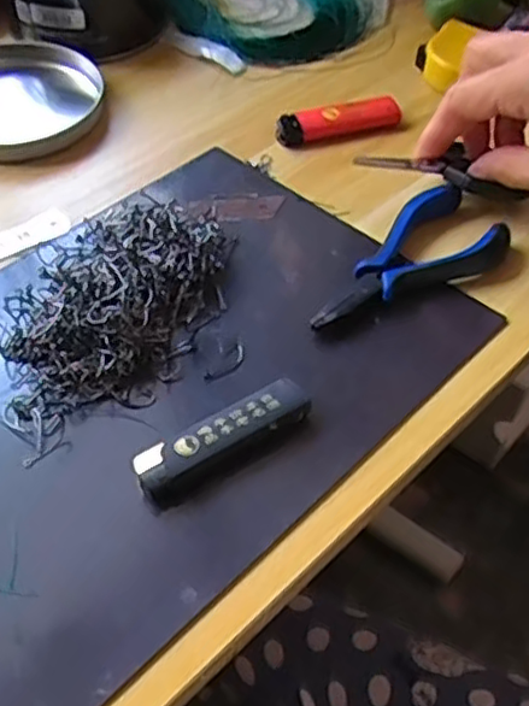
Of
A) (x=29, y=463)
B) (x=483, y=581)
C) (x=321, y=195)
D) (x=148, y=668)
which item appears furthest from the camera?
(x=483, y=581)

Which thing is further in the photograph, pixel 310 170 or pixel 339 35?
pixel 339 35

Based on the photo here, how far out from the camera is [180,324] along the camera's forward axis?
34.6 cm

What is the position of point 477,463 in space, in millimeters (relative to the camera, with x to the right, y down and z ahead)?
(365, 190, 1262)

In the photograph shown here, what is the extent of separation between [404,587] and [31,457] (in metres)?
0.928

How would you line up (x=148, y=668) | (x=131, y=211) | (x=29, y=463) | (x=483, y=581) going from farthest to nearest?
(x=483, y=581) → (x=131, y=211) → (x=29, y=463) → (x=148, y=668)

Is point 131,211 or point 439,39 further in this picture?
point 439,39

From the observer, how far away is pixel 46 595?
26.1 centimetres

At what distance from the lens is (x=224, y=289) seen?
0.366 meters

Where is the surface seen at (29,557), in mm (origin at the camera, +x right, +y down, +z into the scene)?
(-88, 76, 270)

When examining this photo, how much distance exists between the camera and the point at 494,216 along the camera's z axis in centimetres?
42.1

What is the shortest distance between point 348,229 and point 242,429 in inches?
6.01

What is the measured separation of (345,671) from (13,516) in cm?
33.6

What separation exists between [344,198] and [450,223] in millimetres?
59

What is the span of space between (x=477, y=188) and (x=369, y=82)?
0.146 m

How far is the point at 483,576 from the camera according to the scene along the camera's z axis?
45.00 inches

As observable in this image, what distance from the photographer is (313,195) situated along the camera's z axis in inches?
16.68

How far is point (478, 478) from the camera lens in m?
1.253

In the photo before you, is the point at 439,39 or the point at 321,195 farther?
the point at 439,39

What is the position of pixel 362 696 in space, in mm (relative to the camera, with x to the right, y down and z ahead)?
(70, 246, 512)

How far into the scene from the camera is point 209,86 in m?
0.495

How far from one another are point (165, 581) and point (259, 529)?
1.61 inches

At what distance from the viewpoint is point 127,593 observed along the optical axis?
263 millimetres
